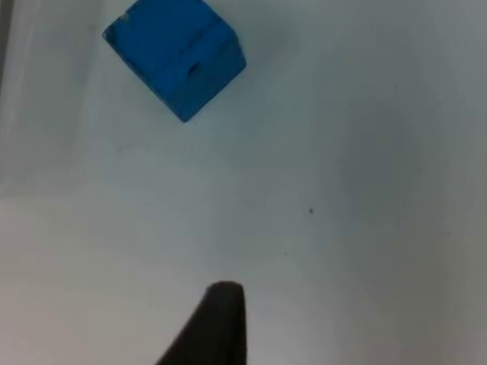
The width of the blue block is 64 mm.
